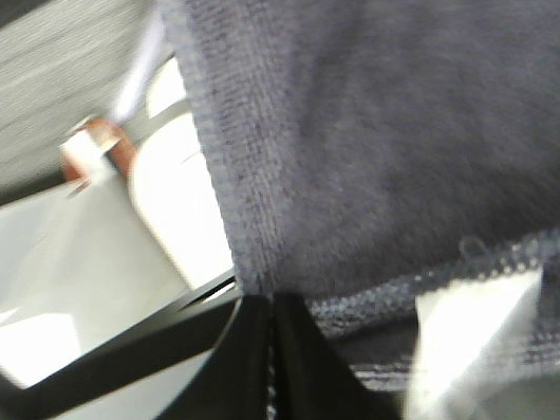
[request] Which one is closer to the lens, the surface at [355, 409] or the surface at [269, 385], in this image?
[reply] The surface at [355, 409]
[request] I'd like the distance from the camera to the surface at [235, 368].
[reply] 8.6 centimetres
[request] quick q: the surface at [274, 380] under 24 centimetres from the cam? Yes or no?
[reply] Yes
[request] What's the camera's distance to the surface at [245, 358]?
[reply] 8.9 centimetres
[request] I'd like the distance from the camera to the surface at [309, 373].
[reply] 8.5 centimetres
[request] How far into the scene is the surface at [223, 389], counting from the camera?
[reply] 8.0 centimetres
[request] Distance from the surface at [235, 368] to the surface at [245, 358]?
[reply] 0.4 centimetres
